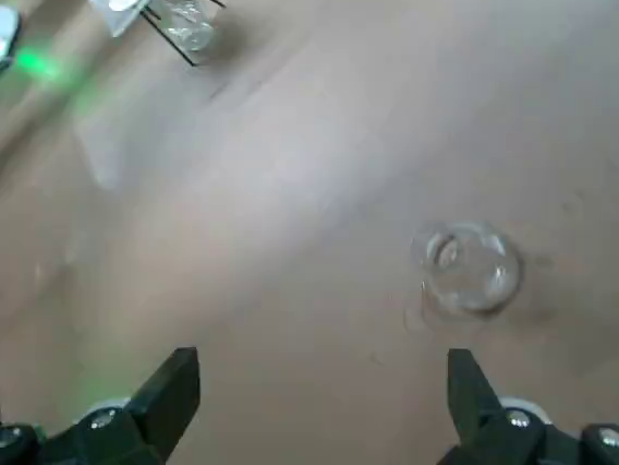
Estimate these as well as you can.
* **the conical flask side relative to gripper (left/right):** right
